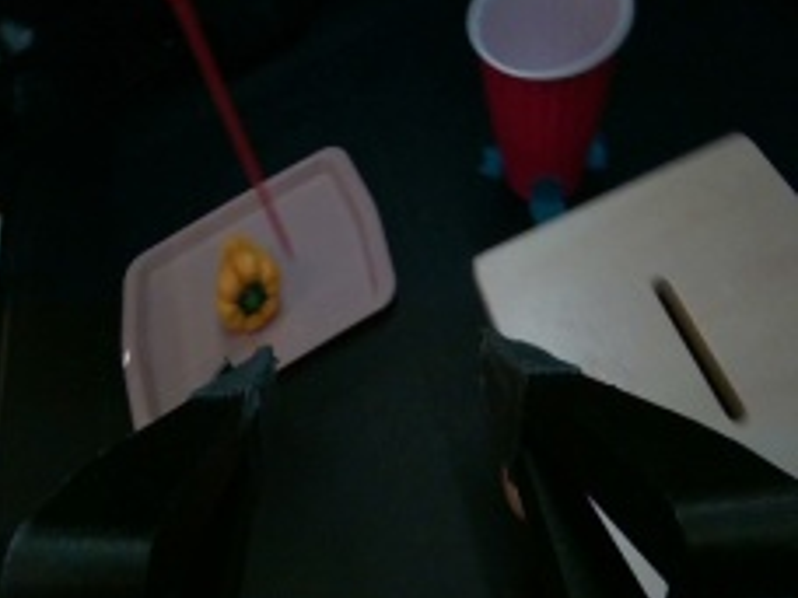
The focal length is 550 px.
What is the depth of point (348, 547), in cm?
34.6
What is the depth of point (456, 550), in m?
0.329
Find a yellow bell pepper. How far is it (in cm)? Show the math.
Position in the image: (250, 285)
Endpoints: (218, 283), (278, 283)
Size in the image = 278 - 218 = 60 px
Physical size ≈ 4.5 cm
Distance from the camera = focal length × physical size / size in the image = 550 × 4.5 / 60 = 41.2 cm
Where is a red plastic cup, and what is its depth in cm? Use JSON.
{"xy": [547, 29], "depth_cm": 41.3}
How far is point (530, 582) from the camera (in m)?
0.311
